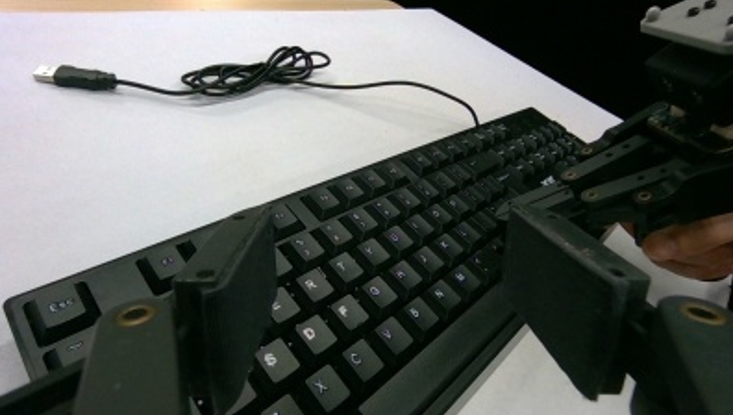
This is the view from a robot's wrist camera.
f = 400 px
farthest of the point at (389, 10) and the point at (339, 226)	point at (389, 10)
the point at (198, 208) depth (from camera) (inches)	8.6
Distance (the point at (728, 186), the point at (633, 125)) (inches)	2.1
